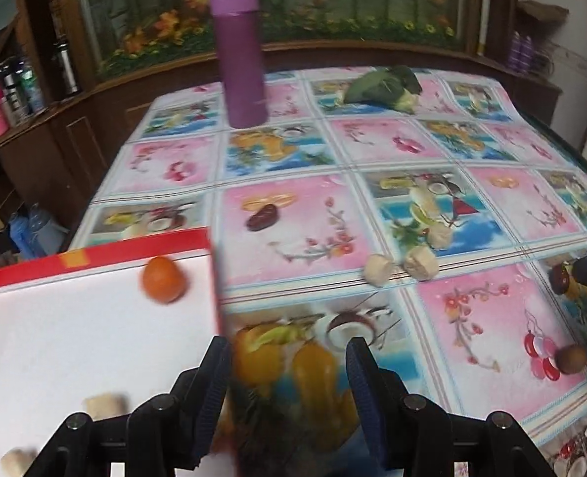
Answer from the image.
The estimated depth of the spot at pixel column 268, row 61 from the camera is 112.7 centimeters.
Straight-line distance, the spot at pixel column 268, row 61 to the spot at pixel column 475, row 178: 109.7 centimeters.
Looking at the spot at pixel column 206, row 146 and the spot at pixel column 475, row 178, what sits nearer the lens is the spot at pixel column 475, row 178.
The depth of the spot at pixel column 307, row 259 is 24.4 centimeters.
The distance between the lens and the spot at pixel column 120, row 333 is 18.8 centimeters.
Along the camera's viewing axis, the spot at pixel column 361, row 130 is 40.7 centimeters out.
